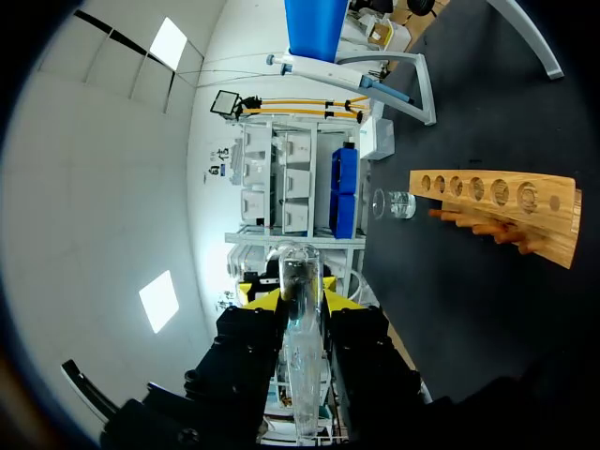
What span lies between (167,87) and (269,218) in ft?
6.68

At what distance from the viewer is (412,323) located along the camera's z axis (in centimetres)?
33.5

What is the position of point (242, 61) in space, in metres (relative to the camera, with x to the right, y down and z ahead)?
(-0.868, -2.221, 2.025)

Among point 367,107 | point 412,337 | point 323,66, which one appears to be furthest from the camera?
point 367,107

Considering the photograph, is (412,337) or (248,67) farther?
(248,67)

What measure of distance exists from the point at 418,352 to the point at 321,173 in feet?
7.09

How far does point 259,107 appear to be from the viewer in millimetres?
1748

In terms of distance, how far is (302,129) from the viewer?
200.9 centimetres

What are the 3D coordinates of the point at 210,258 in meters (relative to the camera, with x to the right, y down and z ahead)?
(-1.332, 0.555, 2.562)

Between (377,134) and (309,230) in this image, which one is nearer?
(377,134)

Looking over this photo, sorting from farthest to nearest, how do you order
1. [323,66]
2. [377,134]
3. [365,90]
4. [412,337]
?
[377,134] > [412,337] > [365,90] > [323,66]

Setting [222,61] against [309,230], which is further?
[222,61]

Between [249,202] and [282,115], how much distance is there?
0.88 m

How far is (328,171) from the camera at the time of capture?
2283 mm

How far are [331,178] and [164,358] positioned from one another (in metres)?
3.13

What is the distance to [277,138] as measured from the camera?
1.59 m

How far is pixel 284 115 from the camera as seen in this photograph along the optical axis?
1647mm

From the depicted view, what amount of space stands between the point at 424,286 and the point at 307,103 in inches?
77.13

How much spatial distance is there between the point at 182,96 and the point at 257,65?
1.09 metres

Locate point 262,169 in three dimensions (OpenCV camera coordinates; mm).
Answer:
(-391, -478, 1823)

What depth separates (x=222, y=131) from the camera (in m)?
2.23

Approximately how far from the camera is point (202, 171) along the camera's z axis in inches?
91.86

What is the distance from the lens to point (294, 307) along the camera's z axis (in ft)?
0.37
